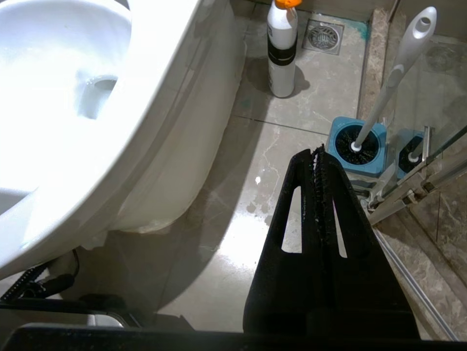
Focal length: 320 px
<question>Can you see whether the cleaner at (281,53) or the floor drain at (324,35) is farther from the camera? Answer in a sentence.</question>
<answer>In terms of distance to the camera, between the cleaner at (281,53) and the floor drain at (324,35) the larger belongs to the floor drain.</answer>
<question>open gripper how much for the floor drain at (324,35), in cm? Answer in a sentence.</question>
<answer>The floor drain at (324,35) has a width of 9.7 centimetres.</answer>
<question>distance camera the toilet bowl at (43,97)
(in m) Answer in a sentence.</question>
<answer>The distance between the lens and the toilet bowl at (43,97) is 0.485 metres.</answer>
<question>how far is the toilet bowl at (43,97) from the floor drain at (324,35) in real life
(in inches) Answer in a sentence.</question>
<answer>The straight-line distance between the floor drain at (324,35) and the toilet bowl at (43,97) is 25.3 inches.</answer>
